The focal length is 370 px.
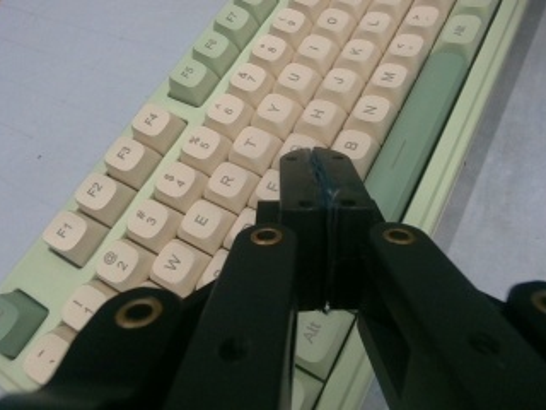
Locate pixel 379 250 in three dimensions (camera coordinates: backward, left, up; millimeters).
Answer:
(-72, -21, -9)

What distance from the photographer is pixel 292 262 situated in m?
0.070

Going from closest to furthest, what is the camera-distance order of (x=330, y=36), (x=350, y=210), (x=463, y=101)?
1. (x=350, y=210)
2. (x=463, y=101)
3. (x=330, y=36)

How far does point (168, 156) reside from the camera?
0.164m

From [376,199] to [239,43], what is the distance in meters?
0.105

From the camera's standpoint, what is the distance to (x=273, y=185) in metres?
0.142

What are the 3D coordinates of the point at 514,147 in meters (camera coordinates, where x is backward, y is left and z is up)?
(-0.157, -0.106, 0.025)

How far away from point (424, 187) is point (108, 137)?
17.8cm

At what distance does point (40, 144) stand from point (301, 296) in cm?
21.7

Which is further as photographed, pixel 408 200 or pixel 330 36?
pixel 330 36

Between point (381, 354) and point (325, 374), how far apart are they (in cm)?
4.9

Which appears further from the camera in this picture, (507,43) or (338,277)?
(507,43)

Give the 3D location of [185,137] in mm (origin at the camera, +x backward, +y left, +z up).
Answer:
(-167, 39, 30)

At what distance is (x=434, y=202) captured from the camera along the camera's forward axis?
0.135 m

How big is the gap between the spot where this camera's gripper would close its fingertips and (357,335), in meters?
0.052

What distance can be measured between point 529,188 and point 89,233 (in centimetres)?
17.9

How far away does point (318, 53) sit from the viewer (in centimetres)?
16.7

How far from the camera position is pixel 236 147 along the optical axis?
0.153 m

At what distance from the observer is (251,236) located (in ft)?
0.256

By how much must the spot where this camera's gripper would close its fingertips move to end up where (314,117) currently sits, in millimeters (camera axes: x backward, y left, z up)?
(-46, -7, 32)

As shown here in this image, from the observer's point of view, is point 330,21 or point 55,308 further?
point 330,21

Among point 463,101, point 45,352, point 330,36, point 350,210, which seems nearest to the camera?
point 350,210

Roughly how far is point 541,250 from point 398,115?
77mm

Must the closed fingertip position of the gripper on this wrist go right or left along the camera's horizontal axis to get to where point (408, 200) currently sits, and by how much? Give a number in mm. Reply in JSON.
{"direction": "right", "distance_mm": 41}

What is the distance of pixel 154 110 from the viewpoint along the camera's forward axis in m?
0.165

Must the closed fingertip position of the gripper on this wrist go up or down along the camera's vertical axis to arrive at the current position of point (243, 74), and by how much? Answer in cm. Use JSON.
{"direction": "up", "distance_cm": 5.4}

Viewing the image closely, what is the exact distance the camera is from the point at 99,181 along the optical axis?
154 millimetres
